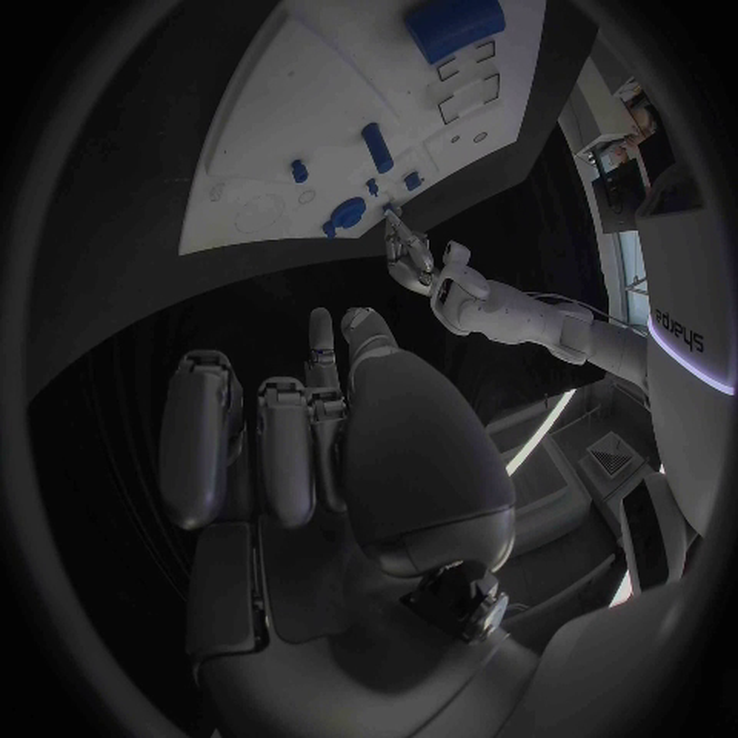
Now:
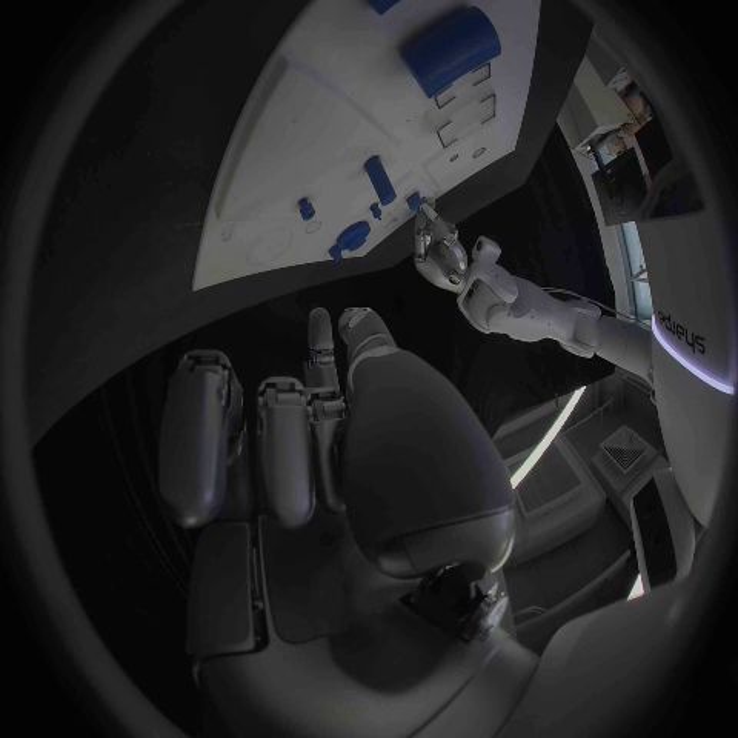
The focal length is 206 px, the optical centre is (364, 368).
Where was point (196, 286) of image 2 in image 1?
[182, 251]
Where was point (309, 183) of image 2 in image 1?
[304, 144]
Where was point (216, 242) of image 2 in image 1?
[204, 202]
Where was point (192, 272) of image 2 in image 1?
[179, 235]
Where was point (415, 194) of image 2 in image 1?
[414, 174]
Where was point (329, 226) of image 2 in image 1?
[323, 199]
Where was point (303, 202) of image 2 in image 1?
[296, 164]
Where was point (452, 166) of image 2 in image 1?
[453, 149]
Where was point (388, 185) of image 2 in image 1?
[387, 158]
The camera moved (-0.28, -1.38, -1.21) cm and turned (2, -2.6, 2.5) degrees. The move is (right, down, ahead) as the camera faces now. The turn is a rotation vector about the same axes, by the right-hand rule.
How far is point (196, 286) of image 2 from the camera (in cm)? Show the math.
Match in image 1: (182, 251)
Lens distortion: too large to triangulate
Depth by eye: about 18.6 cm
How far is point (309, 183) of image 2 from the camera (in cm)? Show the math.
Match in image 1: (304, 144)
Lens distortion: too large to triangulate
Depth by eye: about 14.8 cm
